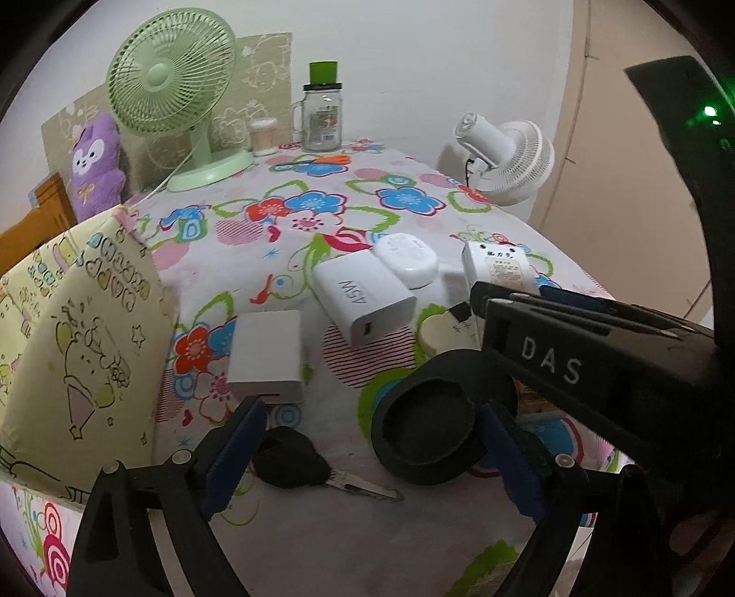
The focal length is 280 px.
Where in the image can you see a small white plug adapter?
(267, 356)

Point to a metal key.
(294, 459)

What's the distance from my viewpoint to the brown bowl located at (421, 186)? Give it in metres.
can't see any brown bowl

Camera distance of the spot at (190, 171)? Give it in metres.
0.37 meters

